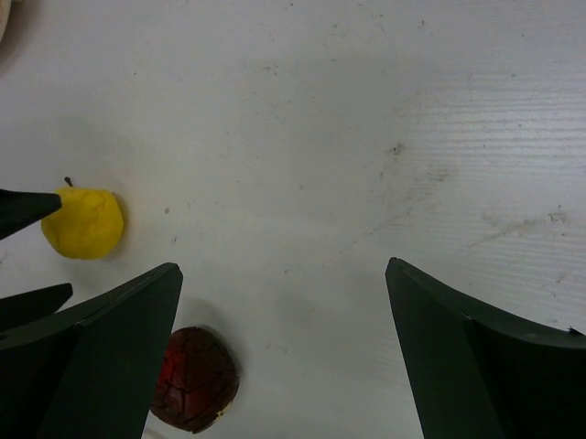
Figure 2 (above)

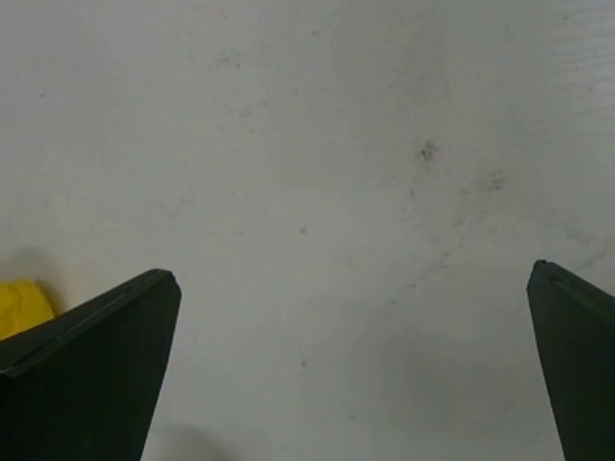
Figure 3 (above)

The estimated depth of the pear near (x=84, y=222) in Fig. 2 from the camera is 29.3 centimetres.
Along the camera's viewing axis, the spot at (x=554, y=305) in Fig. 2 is 19.9 centimetres out.
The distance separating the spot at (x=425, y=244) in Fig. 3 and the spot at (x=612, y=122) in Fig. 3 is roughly 8.9 centimetres.
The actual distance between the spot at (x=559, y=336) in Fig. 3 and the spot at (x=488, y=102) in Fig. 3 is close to 13.8 centimetres.
